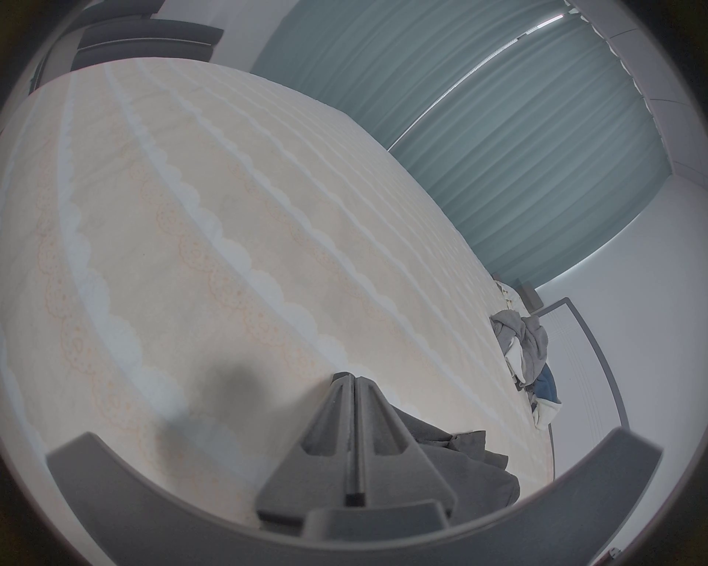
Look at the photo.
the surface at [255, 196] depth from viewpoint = 14.0 centimeters
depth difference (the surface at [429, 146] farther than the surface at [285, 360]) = 101.7 centimeters
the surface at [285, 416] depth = 8.0 centimeters
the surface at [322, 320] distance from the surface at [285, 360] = 3.8 centimeters
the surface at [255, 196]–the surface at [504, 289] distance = 148.8 centimeters
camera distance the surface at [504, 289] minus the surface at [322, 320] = 98.6 centimeters
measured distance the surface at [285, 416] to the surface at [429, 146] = 156.6 centimeters
